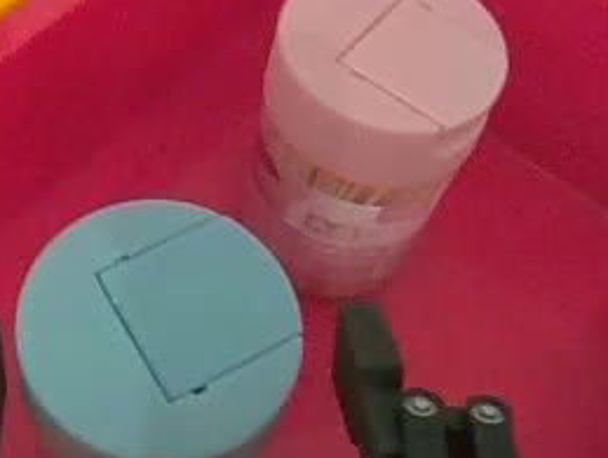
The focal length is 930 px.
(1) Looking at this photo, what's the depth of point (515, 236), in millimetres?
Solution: 276
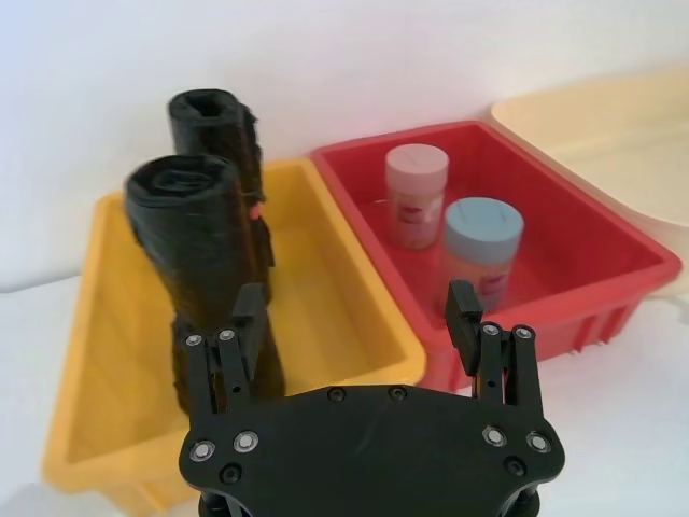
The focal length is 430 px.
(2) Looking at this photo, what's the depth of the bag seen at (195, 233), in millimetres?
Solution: 175
